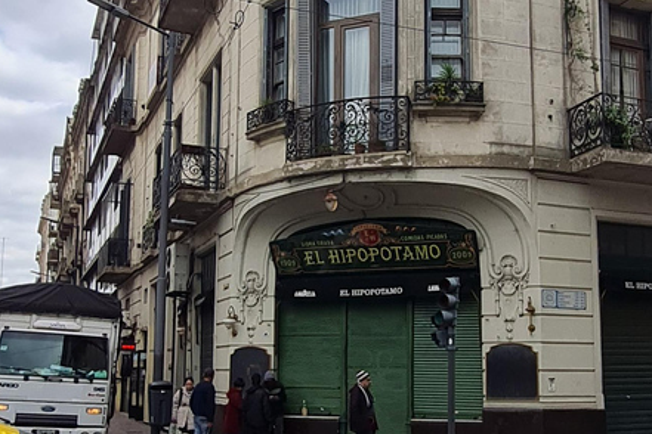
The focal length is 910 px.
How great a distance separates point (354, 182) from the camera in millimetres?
15632

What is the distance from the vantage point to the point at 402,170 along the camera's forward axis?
1540cm

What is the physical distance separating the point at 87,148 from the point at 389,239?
3590cm

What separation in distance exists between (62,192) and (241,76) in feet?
174

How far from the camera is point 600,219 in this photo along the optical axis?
15.8 meters

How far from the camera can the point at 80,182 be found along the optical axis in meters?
52.4

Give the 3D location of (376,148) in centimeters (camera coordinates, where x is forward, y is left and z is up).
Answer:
(1552, -86, 117)

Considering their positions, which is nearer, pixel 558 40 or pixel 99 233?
pixel 558 40

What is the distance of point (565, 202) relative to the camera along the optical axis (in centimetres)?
1550

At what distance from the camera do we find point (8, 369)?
17.1 metres

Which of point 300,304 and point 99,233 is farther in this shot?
point 99,233

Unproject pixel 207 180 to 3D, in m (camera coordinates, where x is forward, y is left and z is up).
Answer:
(18.96, 2.44, 0.75)

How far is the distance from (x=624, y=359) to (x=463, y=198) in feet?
13.3

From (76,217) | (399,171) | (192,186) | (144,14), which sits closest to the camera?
(399,171)

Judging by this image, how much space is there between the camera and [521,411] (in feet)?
48.0

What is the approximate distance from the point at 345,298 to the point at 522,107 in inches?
184

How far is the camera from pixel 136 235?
30787 millimetres

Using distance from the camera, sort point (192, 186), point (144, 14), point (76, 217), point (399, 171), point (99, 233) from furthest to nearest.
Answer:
1. point (76, 217)
2. point (99, 233)
3. point (144, 14)
4. point (192, 186)
5. point (399, 171)

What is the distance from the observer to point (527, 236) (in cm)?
1524

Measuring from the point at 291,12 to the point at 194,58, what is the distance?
6544 millimetres

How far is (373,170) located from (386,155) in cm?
43

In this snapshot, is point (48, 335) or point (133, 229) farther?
point (133, 229)

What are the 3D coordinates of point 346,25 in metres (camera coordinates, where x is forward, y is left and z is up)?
(16.54, -0.38, 3.48)
